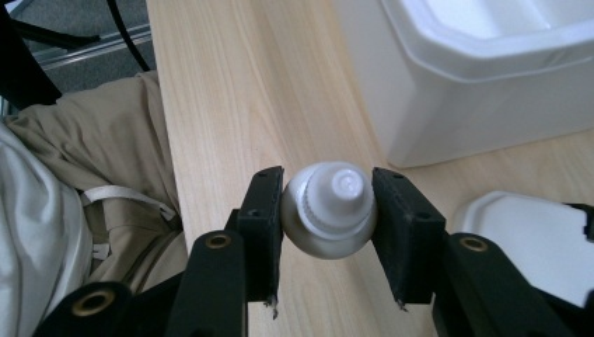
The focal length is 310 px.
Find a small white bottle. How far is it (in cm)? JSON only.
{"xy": [329, 211], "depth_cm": 8.3}
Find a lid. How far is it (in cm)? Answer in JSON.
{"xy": [526, 232], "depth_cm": 16.8}
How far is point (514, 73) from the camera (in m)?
0.099
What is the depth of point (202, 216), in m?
0.217
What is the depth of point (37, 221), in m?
0.263
